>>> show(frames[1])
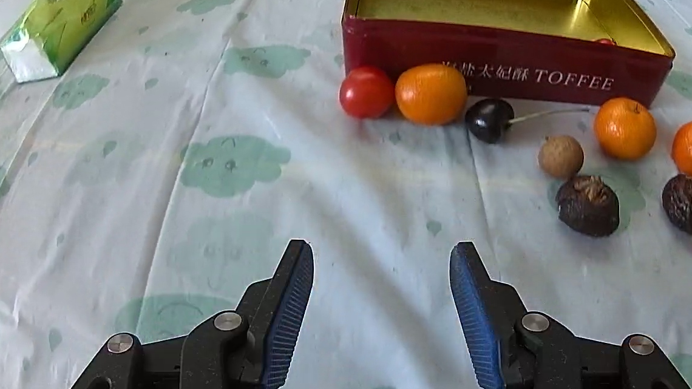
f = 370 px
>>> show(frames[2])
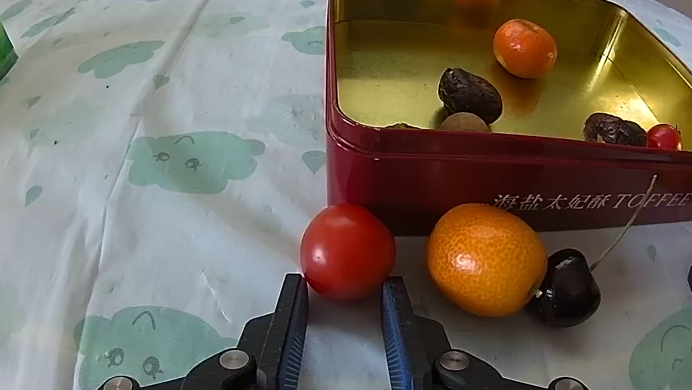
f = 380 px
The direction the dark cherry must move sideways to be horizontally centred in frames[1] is left.
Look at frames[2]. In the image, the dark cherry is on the right.
